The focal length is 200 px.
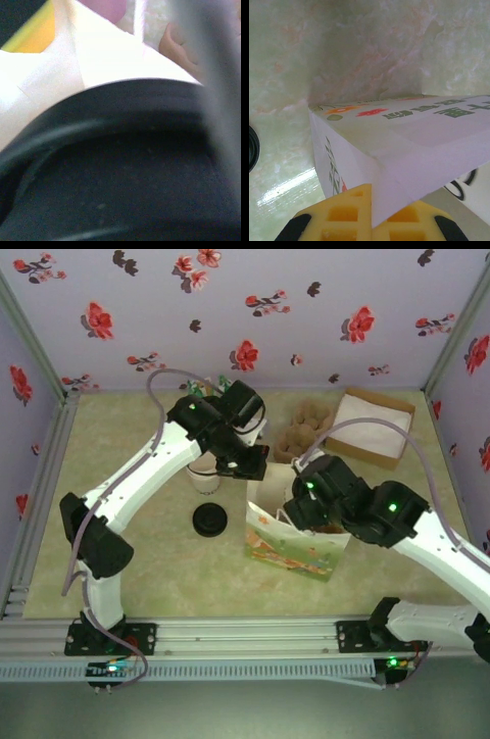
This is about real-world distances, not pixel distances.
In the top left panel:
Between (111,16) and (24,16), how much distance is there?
1.107 feet

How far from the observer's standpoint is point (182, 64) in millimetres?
303

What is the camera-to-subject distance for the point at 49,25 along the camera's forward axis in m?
0.116

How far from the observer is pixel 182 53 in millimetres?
300

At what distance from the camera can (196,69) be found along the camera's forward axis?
0.297 metres

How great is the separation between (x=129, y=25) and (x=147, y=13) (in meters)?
0.053

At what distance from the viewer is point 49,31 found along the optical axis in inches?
4.77

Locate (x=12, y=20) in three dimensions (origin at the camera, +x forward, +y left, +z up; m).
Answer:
(0.097, 0.051, 0.048)

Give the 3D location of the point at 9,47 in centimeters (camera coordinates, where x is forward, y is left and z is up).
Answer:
(10.3, 5.6, 3.7)

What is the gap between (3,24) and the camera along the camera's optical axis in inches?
3.78

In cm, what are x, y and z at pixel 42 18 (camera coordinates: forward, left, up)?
(10.5, 4.1, 5.4)

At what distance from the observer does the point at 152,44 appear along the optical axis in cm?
40.5

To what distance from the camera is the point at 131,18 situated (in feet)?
1.384

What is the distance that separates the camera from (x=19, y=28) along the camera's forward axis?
0.330 feet
